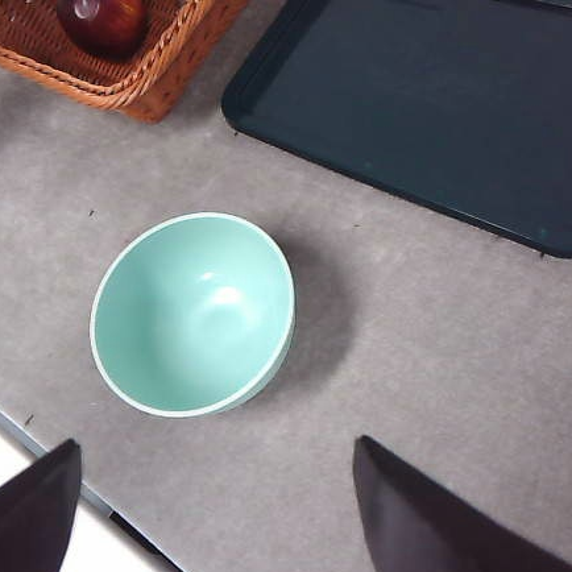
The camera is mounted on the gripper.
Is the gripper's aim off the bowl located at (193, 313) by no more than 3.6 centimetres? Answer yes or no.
no
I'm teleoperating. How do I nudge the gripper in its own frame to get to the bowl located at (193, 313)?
1.4 centimetres left, 6.5 centimetres down and 25.1 centimetres forward
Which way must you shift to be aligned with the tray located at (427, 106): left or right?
right
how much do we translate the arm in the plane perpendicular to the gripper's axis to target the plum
8.1 centimetres left and 11.3 centimetres up
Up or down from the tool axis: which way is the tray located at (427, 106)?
up
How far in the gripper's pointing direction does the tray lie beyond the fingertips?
29.6 centimetres
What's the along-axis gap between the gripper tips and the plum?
38.3 centimetres
